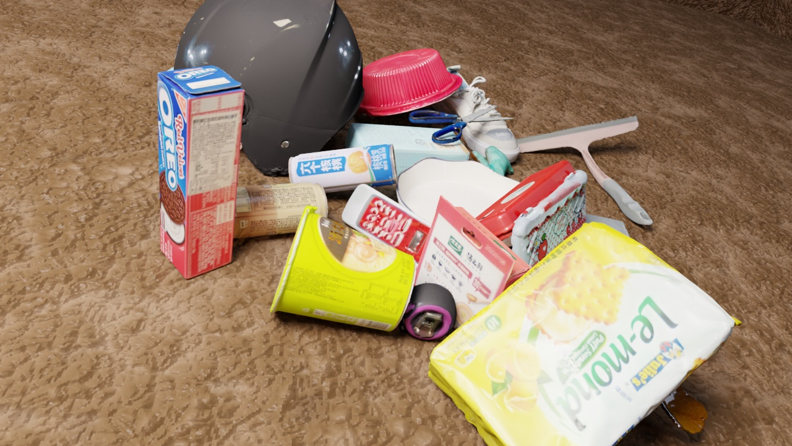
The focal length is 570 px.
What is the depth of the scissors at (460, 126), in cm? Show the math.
Edge pixels: (412, 123), (508, 117)
Actual size across the line of sight ≈ 14.9 cm
Apparent size = √((508 − 412)² + (123 − 117)²) = 96 px
Depth = focal length × actual size / apparent size = 570 × 14.9 / 96 = 88.5 cm
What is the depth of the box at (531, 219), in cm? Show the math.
Edge pixels: (504, 242), (586, 173)
Actual size across the line of sight ≈ 12.8 cm
Apparent size = √((586 − 504)² + (242 − 173)²) = 107 px
Depth = focal length × actual size / apparent size = 570 × 12.8 / 107 = 68.2 cm
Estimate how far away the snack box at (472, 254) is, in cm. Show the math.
Edge pixels: (439, 197), (519, 277)
Actual size across the line of sight ≈ 11.9 cm
Apparent size = √((519 − 439)² + (277 − 197)²) = 113 px
Depth = focal length × actual size / apparent size = 570 × 11.9 / 113 = 60.0 cm
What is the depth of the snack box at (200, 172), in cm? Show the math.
Edge pixels: (200, 67), (200, 274)
Actual size across the line of sight ≈ 20.0 cm
Apparent size = 274 − 67 = 207 px
Depth = focal length × actual size / apparent size = 570 × 20.0 / 207 = 55.1 cm
